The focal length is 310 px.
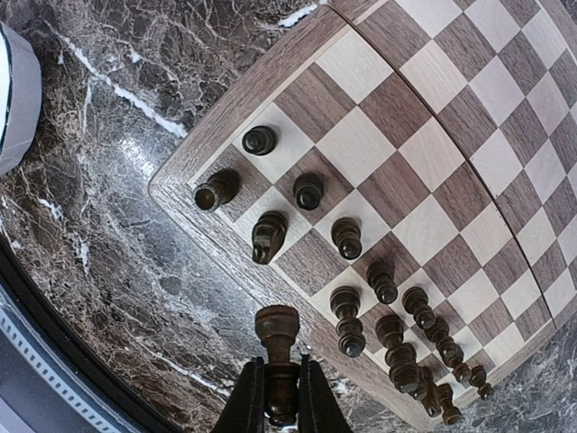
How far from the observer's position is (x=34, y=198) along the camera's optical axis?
7.94 inches

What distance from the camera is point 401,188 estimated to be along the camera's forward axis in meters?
0.153

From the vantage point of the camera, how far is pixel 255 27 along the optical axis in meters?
0.161

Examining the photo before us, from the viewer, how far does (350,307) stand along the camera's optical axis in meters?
0.155

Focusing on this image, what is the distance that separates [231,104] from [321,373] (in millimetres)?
129

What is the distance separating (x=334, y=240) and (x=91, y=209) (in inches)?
6.82

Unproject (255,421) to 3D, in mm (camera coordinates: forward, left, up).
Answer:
(61, 6, -48)

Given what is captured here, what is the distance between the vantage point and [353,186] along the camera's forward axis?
0.155m

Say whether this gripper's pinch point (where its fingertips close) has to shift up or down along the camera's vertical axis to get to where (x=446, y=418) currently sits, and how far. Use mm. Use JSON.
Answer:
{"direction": "down", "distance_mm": 86}

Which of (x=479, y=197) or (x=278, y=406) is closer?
(x=278, y=406)

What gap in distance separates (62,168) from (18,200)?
0.070 m

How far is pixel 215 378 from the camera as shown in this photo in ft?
0.749

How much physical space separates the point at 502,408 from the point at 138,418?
38.5cm

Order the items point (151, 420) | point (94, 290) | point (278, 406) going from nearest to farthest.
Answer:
point (278, 406) < point (94, 290) < point (151, 420)

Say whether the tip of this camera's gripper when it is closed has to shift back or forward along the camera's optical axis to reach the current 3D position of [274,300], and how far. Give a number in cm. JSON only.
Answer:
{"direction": "forward", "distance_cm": 8.3}

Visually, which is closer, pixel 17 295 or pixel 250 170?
pixel 250 170

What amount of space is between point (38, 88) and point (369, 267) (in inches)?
10.27

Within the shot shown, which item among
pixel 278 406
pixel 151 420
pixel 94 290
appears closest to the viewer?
pixel 278 406

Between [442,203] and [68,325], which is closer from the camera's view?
[442,203]

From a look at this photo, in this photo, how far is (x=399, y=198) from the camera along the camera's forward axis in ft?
0.508

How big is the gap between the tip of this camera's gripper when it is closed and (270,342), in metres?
0.012

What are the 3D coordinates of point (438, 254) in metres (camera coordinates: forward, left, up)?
(0.161, -0.091, -0.022)

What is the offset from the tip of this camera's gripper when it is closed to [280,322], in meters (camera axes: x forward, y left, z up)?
(0.007, 0.000, 0.016)

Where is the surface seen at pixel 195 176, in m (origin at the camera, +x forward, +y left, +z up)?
(0.161, 0.046, 0.022)

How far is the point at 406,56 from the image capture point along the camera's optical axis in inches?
5.32

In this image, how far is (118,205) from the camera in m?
0.196

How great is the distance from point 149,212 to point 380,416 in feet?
0.841
